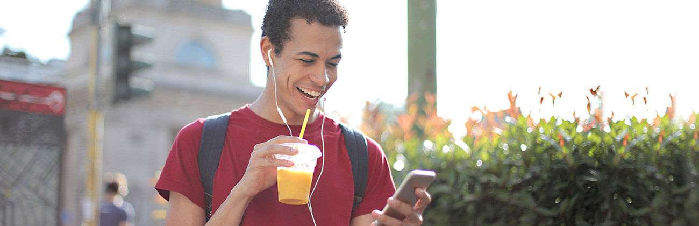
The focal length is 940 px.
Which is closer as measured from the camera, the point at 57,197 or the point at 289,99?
the point at 289,99

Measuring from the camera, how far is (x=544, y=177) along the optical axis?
501 cm

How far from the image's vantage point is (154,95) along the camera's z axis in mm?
35125

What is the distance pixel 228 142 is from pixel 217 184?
15 centimetres

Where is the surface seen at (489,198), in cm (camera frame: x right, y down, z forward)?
(79, 48, 536)

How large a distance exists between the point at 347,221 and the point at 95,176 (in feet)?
26.3

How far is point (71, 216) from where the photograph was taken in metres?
30.8

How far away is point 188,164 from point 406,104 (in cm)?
536

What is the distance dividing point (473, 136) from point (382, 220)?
11.1 feet

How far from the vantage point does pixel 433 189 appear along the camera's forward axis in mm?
5645

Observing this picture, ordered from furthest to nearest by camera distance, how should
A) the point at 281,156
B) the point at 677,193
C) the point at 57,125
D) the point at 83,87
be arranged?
the point at 83,87 → the point at 57,125 → the point at 677,193 → the point at 281,156

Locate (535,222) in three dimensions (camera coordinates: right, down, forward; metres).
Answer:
(0.99, 0.58, 5.04)

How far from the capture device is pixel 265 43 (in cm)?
290

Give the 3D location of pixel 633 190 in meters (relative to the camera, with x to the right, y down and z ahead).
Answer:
(1.44, 0.39, 4.77)

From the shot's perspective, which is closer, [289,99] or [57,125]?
[289,99]

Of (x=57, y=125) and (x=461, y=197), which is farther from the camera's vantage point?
(x=57, y=125)

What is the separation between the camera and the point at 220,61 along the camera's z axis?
1545 inches

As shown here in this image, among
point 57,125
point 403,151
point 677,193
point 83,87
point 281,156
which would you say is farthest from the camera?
point 83,87

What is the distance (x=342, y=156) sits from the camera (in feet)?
9.50

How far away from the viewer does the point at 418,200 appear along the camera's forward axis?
8.64ft

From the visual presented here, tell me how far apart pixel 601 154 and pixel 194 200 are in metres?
2.81

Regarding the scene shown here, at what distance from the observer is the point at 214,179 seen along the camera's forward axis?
9.02 feet

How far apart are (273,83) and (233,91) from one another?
34715 mm
